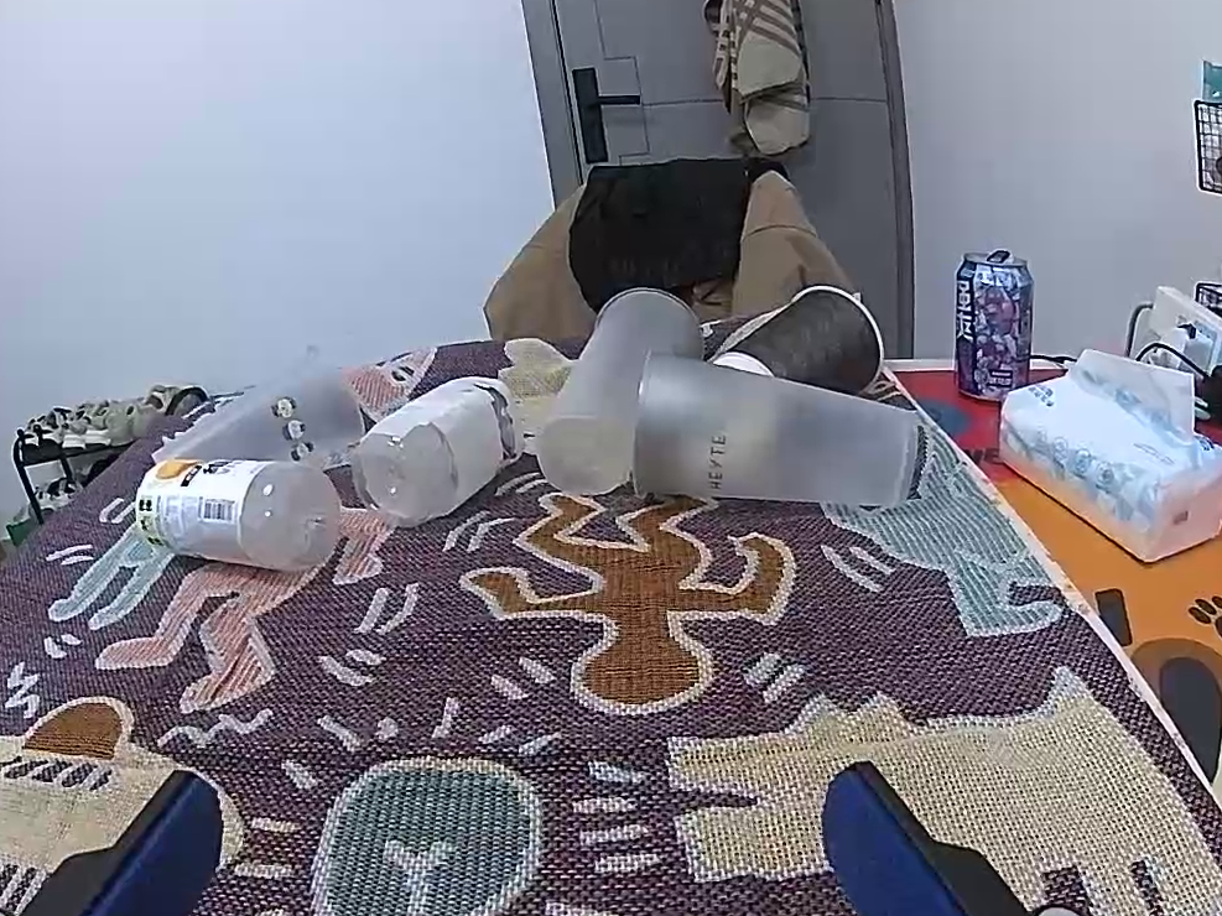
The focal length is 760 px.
The drink can at column 997, row 287 and the labelled bottle at column 240, row 511: which is further from the camera?
Answer:
The drink can
Planning a pinch grasp on the labelled bottle at column 240, row 511: how wide is it, in cm?
Answer:
5.9 centimeters
Estimate the camera's range to the frosted cup at column 583, row 445. Answer in cm.
Answer:
44.8 centimeters
